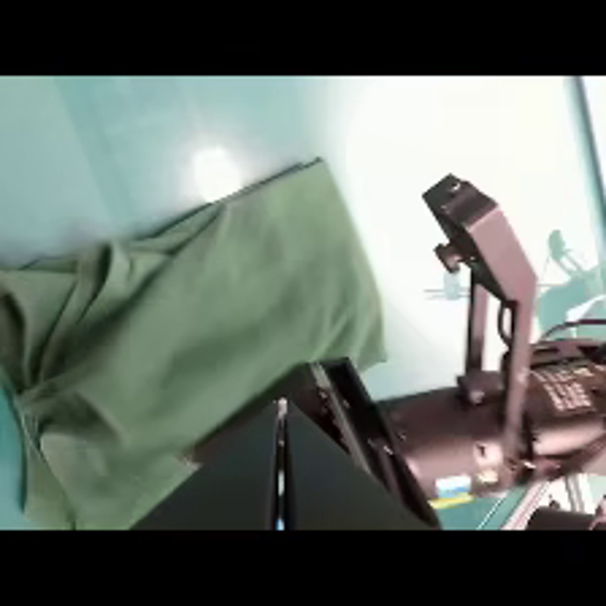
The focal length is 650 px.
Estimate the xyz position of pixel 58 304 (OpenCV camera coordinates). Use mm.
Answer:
(-138, -6, 399)

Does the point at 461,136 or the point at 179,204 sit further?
the point at 461,136

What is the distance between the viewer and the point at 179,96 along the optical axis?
1.510ft

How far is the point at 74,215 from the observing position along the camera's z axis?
1.332 ft

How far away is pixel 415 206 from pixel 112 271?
0.34 metres

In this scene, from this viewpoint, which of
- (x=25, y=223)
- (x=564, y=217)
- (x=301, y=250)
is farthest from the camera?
(x=564, y=217)

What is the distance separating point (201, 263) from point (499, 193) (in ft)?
1.40

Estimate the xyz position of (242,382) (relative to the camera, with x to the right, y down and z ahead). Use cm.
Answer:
(-3.1, 5.2, 49.2)

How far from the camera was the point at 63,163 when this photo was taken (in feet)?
1.32

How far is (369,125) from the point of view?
59.6 centimetres

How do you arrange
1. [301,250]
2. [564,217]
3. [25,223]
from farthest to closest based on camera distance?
[564,217], [301,250], [25,223]

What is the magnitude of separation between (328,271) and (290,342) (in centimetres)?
7.3

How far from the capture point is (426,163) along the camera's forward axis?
0.65m

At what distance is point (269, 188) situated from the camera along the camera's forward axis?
50.9cm

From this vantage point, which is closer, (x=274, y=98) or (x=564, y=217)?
(x=274, y=98)

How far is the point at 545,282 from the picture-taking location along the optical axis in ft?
2.68

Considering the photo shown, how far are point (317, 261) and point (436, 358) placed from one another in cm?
19.2

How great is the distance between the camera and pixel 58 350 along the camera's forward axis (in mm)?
400

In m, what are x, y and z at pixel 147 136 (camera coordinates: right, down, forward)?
(-0.092, -0.120, 0.442)

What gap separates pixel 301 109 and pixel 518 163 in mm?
355

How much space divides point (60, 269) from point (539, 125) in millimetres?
651

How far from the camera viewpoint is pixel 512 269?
28.8 centimetres
